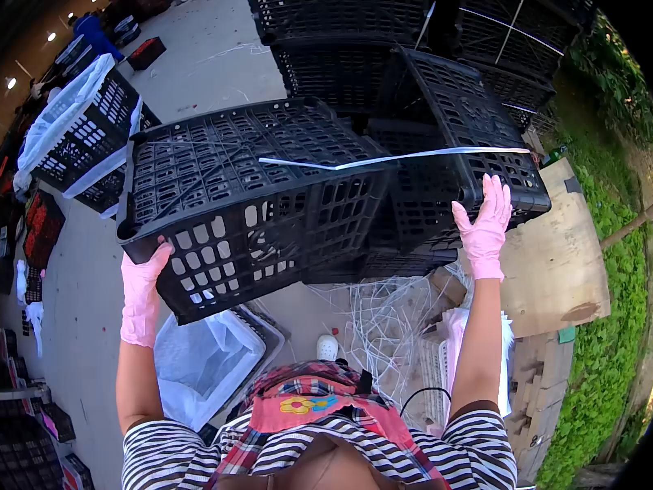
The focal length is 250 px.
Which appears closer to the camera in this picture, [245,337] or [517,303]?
[245,337]

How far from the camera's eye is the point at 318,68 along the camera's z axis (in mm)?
661

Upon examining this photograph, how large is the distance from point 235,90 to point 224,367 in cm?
205.3

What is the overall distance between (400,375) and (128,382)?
4.213 ft

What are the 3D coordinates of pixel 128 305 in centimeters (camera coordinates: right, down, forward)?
(-28.4, 8.6, 27.1)

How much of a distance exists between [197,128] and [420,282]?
1.243 metres

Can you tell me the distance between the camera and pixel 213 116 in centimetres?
46.6

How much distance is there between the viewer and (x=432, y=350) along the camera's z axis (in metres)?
1.042

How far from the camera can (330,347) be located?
1.204 metres

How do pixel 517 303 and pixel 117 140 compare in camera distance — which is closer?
pixel 117 140

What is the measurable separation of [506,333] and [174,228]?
1.244 m

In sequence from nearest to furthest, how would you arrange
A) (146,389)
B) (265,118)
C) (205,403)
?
(146,389), (265,118), (205,403)

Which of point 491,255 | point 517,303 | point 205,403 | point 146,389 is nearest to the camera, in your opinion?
point 146,389

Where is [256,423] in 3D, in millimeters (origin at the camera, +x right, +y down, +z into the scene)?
(-72, 196, 216)

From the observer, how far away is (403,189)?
708 millimetres

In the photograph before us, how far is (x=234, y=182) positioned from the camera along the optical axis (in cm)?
35.9

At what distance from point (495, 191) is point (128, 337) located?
0.621 m

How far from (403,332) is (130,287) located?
1.247 meters

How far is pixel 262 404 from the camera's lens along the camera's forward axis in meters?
0.259

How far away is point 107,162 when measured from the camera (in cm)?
67.3

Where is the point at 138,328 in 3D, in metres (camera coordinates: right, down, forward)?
(-0.261, 0.117, 0.264)

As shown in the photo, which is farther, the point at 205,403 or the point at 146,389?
the point at 205,403

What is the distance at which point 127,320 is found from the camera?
26.3 cm
